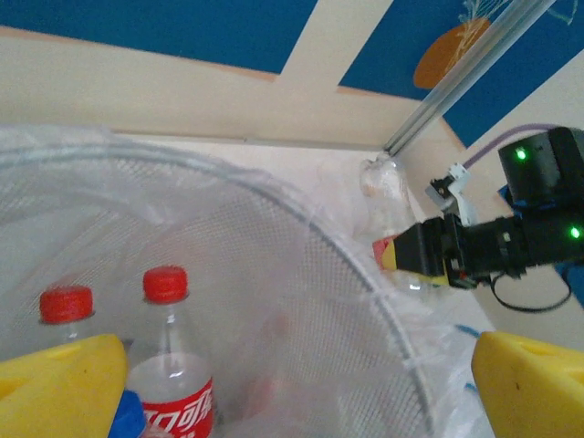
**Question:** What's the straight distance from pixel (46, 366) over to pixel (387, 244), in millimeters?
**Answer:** about 390 mm

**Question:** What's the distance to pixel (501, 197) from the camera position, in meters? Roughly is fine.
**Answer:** about 0.71 m

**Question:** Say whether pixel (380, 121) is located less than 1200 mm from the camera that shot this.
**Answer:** yep

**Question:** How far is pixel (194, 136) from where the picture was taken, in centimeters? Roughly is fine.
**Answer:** about 62 cm

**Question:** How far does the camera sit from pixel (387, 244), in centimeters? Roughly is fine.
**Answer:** about 43 cm

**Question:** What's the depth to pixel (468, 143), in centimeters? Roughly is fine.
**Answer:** about 76 cm

